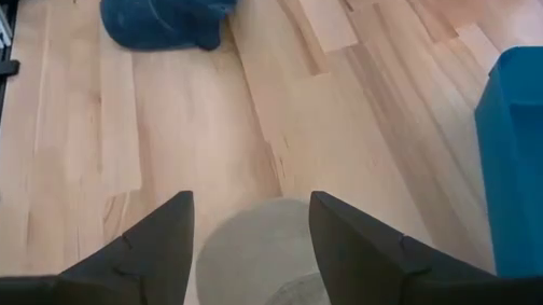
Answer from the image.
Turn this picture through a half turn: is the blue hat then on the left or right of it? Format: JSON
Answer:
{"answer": "right"}
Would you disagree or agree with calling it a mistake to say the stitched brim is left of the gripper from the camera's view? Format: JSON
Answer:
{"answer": "disagree"}
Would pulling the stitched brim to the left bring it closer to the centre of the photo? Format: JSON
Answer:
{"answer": "no"}
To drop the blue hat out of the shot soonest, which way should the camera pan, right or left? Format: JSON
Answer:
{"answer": "right"}
